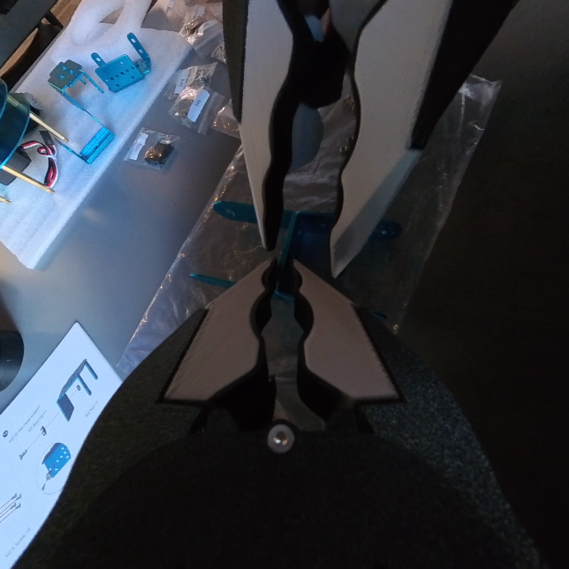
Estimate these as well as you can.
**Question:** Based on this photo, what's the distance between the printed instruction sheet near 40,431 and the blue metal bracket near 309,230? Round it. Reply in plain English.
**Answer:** Measured point to point, the printed instruction sheet near 40,431 and the blue metal bracket near 309,230 are 27 cm apart.

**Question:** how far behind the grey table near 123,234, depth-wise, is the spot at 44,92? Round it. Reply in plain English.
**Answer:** Measured from the camera, the spot at 44,92 sits behind the grey table near 123,234 by 10 cm.

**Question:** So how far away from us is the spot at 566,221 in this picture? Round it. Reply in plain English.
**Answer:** The depth of the spot at 566,221 is 13 cm.

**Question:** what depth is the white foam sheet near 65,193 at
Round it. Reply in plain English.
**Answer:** The camera is separated from the white foam sheet near 65,193 by 26 cm.

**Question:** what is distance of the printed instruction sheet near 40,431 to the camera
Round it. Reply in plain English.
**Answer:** The range from the camera to the printed instruction sheet near 40,431 is 19 cm.

